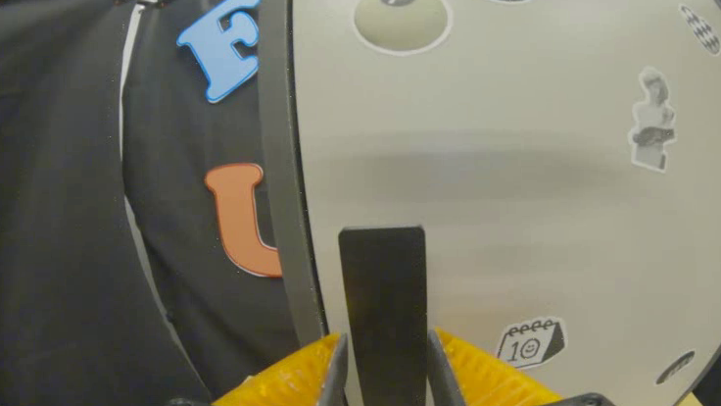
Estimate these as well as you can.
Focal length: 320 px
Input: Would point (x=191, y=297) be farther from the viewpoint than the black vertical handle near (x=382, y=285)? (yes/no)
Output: Yes
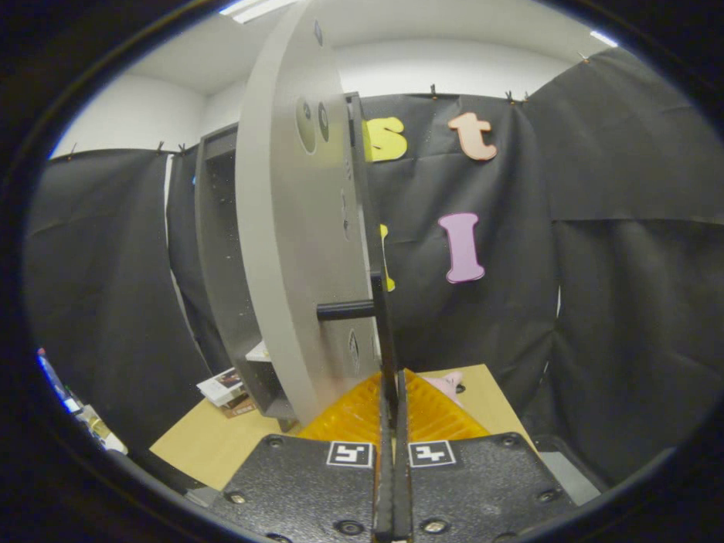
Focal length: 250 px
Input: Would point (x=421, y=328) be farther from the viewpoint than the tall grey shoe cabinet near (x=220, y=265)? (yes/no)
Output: Yes
